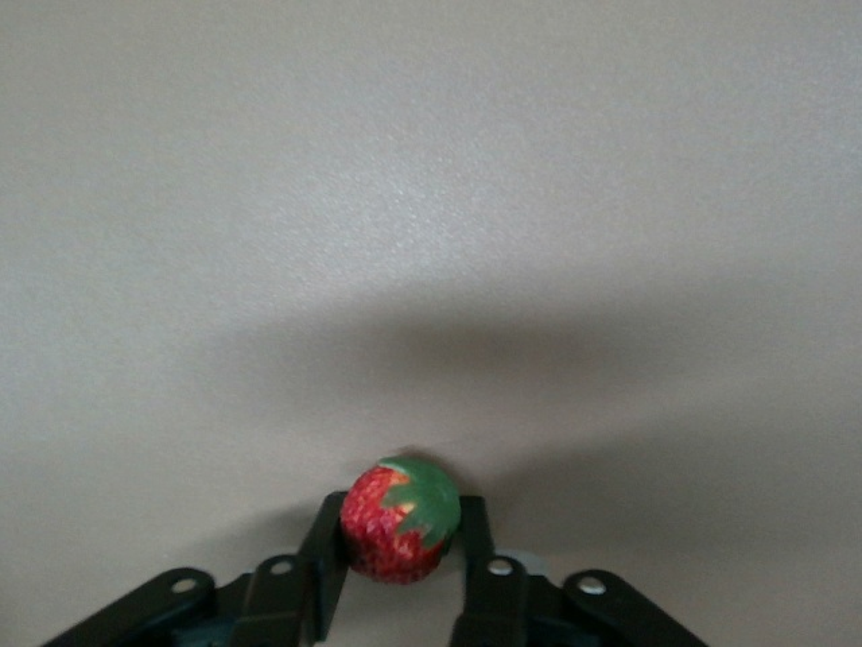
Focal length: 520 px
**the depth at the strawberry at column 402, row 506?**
13.4 cm.

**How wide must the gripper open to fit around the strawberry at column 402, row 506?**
3.0 cm.

